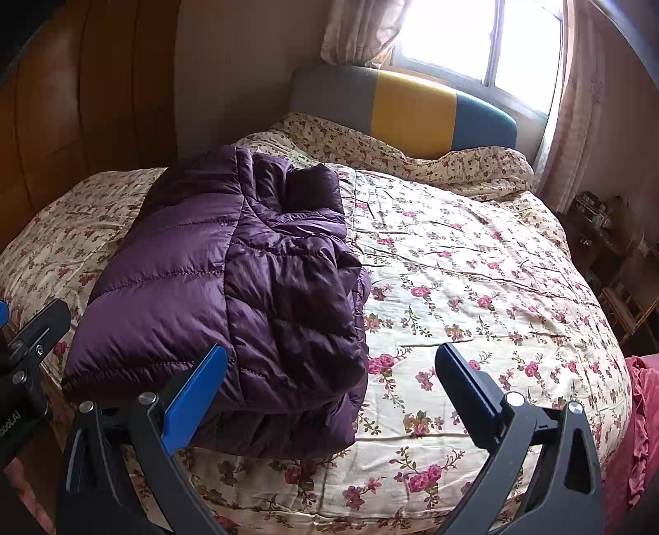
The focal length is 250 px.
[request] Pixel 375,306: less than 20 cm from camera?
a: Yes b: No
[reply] b
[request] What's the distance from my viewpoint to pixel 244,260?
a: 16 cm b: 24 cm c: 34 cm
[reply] a
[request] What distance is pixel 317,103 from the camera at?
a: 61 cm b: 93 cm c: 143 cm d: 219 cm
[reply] b
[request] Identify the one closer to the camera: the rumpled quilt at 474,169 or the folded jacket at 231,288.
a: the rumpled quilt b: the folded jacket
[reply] b
